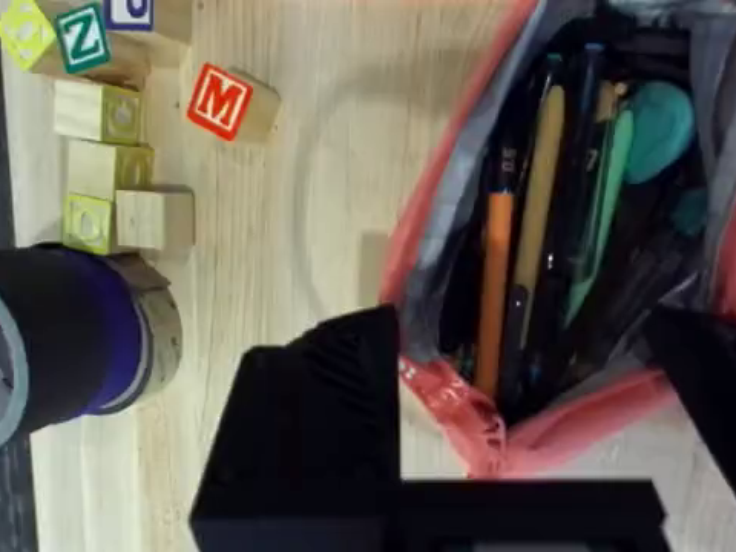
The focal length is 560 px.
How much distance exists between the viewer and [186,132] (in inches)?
12.62

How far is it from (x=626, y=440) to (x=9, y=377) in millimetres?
332

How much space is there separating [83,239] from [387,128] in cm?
17.9

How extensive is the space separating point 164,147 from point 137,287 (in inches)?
3.19

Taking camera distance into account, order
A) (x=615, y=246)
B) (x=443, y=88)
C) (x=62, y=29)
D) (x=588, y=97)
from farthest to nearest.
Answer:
(x=62, y=29)
(x=443, y=88)
(x=615, y=246)
(x=588, y=97)

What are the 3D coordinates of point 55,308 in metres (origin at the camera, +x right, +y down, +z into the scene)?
(-0.147, 0.016, 0.270)

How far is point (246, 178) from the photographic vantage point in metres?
0.314

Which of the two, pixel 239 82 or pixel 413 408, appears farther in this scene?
pixel 413 408

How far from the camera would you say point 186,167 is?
12.76 inches

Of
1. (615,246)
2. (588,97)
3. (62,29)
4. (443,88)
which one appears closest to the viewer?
(588,97)

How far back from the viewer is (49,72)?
1.038 ft

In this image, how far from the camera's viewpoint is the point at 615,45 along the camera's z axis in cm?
22.1

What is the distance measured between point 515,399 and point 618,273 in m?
0.073

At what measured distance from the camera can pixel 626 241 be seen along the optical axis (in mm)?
242

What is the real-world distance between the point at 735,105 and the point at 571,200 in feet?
0.239

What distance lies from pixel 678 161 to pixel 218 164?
9.13 inches

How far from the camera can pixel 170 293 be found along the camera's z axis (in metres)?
0.340

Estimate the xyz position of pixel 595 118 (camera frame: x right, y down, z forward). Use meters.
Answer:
(0.094, -0.065, 0.226)

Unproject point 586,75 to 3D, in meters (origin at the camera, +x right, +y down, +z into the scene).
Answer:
(0.088, -0.080, 0.221)

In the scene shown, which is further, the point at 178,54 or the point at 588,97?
the point at 178,54

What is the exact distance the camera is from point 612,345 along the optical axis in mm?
243

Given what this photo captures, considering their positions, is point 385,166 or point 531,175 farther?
point 385,166

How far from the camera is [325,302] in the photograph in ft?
1.020
